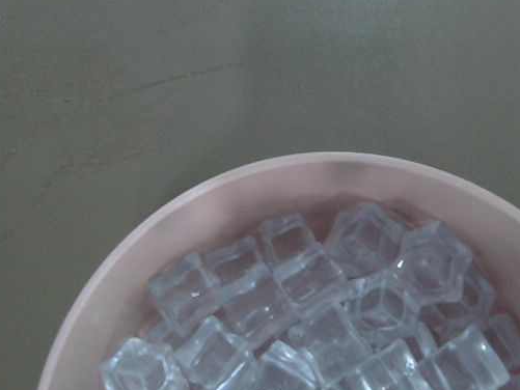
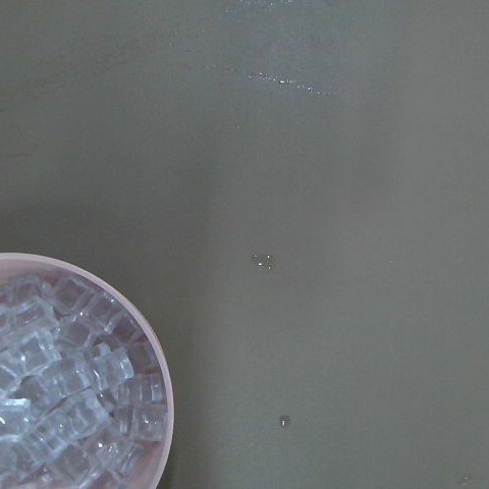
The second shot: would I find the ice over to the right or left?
Left.

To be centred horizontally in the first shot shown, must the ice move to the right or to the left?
Left.

